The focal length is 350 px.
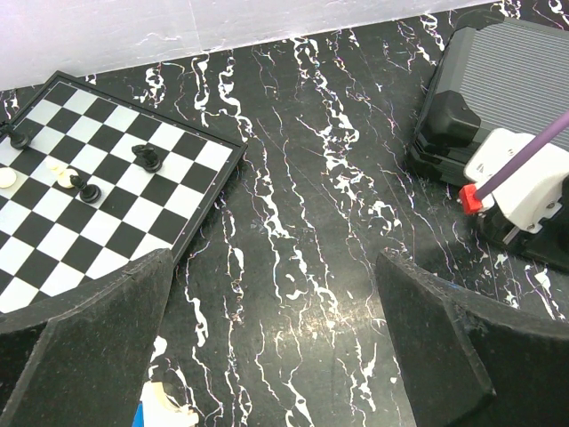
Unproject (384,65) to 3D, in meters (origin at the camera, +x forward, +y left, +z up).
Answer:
(0.528, -0.163, 0.230)

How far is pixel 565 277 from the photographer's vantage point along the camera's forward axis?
394mm

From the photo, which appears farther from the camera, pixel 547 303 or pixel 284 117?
pixel 284 117

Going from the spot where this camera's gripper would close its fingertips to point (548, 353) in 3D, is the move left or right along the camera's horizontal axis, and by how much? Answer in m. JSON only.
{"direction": "right", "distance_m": 0.046}

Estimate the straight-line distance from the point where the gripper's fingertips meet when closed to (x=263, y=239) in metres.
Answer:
0.270

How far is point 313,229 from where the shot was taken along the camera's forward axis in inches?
16.65

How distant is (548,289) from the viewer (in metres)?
0.389

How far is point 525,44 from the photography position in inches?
15.99

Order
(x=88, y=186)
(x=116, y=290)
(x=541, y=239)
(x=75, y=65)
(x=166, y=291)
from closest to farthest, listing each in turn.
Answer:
(x=116, y=290) < (x=166, y=291) < (x=541, y=239) < (x=88, y=186) < (x=75, y=65)

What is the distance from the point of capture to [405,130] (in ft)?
1.574

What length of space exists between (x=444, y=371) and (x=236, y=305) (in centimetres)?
31.7

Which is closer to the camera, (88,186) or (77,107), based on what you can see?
(88,186)

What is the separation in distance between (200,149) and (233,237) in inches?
4.90

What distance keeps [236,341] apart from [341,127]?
0.310 metres

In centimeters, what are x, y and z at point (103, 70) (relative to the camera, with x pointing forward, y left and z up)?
(53.1, 26.8, 22.4)

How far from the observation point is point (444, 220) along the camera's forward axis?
425 millimetres

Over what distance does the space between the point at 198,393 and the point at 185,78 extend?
42.8 cm

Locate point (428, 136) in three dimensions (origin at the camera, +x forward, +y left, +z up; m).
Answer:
(0.384, -0.166, 0.088)

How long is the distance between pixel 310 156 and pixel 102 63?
0.348 m

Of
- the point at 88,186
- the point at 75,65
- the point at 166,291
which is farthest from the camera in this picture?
the point at 75,65

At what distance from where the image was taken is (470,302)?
89mm

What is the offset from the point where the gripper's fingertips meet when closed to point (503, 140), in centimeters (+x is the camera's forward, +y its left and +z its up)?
(9.2, -16.0, 7.1)

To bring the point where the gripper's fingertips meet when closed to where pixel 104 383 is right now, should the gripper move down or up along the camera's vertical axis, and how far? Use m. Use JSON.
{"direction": "down", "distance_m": 0.027}

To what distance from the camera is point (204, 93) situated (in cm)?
51.1

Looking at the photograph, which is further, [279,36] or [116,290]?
[279,36]

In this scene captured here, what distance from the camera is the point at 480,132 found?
0.358 meters

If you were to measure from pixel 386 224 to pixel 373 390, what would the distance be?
0.185m
